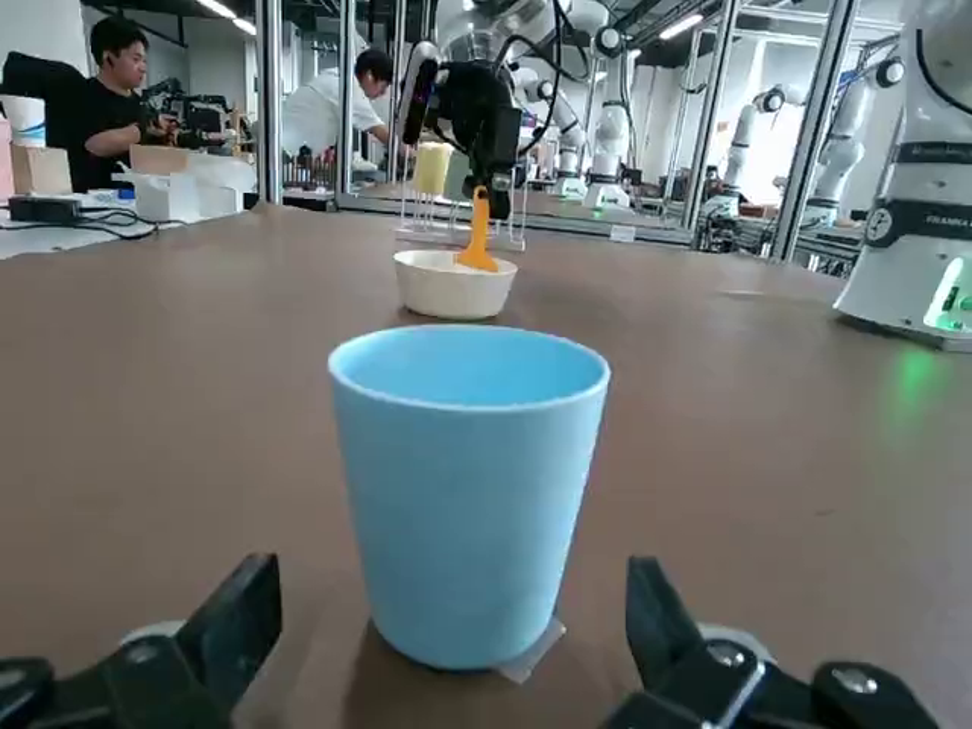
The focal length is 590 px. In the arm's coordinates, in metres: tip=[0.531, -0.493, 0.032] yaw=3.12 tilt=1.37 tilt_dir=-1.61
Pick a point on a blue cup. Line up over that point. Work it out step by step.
Blue cup: at (467, 492)
Spot straight below the gripper: (449, 664)
Error right in the picture ≈ 0.001 m
Error up in the picture ≈ -0.012 m (measured in the arm's xy plane; from this camera angle, the point appears above the landing spot)
Picture right, in the arm's axes = (cos(yaw), sin(yaw)) = (cos(3.12), sin(3.12)) = (-1.000, 0.022)
Picture up, in the arm's axes = (-sin(yaw), cos(yaw)) = (-0.022, -1.000)
Move = error right * picture right + error up * picture up = 0.001 * (-1.000, 0.022) + (-0.012) * (-0.022, -1.000) = (-0.001, 0.012) m
Goal = tip + move = (0.531, -0.493) + (-0.001, 0.012) = (0.530, -0.481) m
Distance to move = sqrt((-0.001)^2 + 0.012^2) = 0.012 m
Lined up before the move (within 0.02 m)? 0.012 < 0.02, so yes
